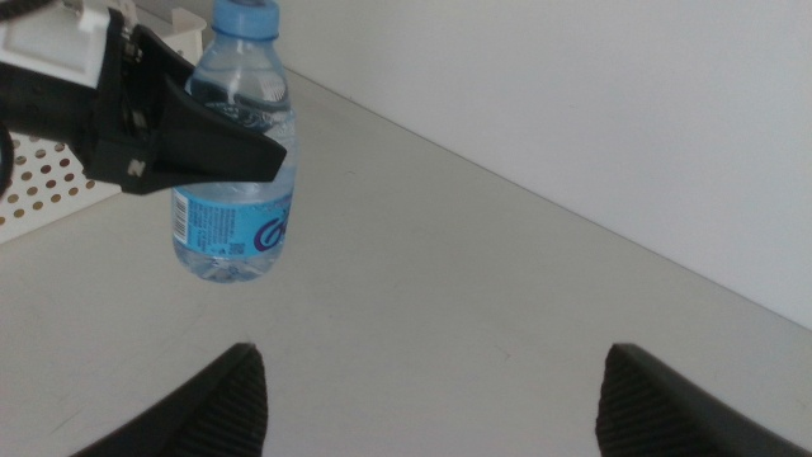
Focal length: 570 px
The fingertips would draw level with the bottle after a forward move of 168 mm.
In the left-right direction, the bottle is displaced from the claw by 93 mm left.
